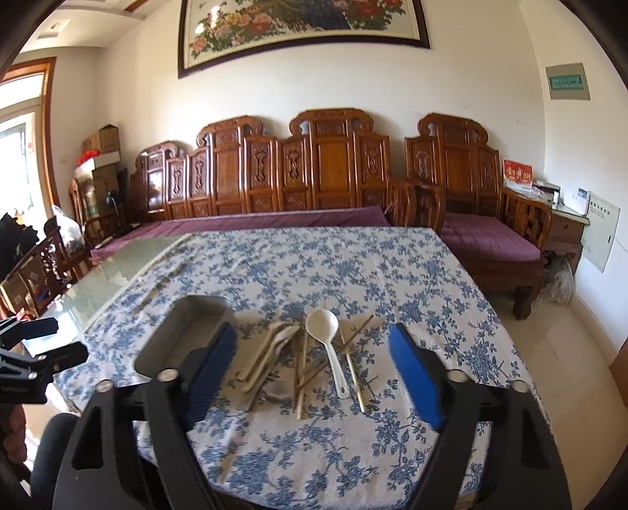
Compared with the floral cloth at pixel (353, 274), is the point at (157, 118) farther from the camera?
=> yes
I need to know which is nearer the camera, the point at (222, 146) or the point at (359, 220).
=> point at (359, 220)
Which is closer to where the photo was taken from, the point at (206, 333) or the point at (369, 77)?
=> point at (206, 333)
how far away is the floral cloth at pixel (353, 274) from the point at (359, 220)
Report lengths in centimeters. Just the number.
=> 72
